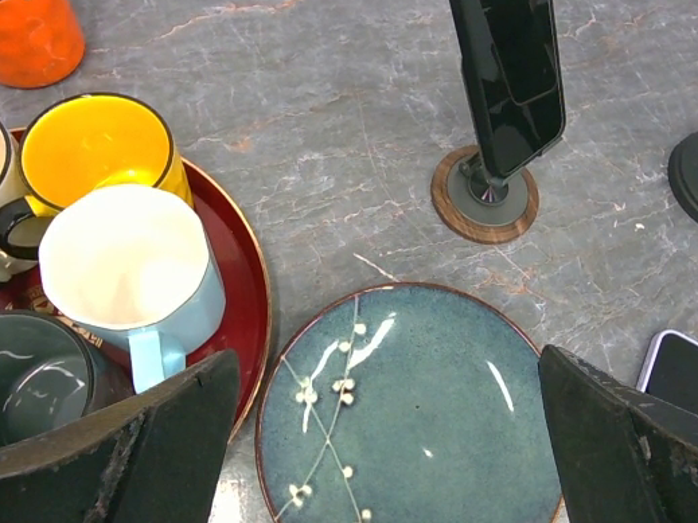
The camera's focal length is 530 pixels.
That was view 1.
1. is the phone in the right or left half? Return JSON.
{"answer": "right"}
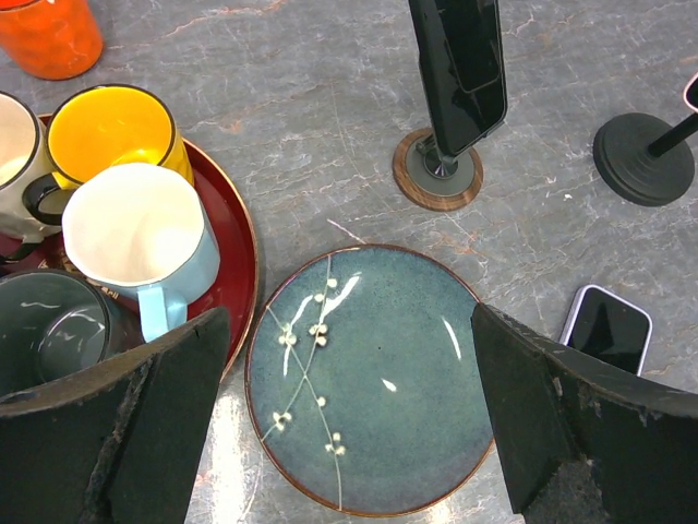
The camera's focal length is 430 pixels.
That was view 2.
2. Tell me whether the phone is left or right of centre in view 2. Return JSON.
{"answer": "right"}
